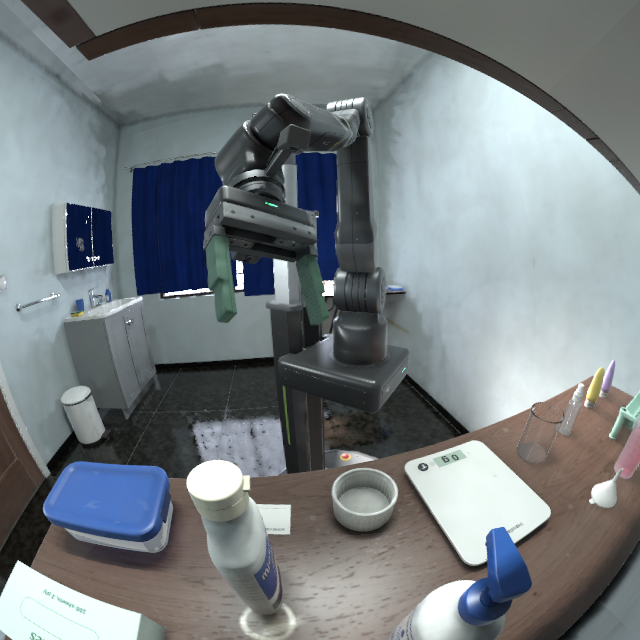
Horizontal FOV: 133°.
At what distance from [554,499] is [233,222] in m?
0.589

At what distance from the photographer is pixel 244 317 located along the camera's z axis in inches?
104.86

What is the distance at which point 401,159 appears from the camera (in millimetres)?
2019

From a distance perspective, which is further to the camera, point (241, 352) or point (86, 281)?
point (241, 352)

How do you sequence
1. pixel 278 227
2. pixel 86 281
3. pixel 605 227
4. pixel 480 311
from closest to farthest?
pixel 278 227 < pixel 605 227 < pixel 480 311 < pixel 86 281

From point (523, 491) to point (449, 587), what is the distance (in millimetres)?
281

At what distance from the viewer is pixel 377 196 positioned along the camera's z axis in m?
2.595

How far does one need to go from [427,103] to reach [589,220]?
4.873 feet

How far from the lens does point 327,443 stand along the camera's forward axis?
1585 mm

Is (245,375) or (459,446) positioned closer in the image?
(459,446)

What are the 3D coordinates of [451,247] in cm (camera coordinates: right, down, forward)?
(84.8, -46.7, 159.2)

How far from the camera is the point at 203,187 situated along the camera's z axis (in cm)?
218.0

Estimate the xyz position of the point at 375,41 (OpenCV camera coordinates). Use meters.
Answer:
(0.385, -1.930, 1.174)

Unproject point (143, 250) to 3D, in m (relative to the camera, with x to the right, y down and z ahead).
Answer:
(-1.717, -0.676, 2.235)

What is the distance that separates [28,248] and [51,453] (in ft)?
4.381

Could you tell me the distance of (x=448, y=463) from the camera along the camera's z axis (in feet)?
1.248

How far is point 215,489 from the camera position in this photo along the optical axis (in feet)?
0.464

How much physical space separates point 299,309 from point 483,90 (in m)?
1.584

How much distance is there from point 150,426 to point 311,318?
1.996 meters

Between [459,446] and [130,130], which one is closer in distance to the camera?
[459,446]

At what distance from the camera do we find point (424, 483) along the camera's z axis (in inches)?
13.69

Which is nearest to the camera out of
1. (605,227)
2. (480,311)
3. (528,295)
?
(605,227)

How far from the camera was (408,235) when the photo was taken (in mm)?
2124
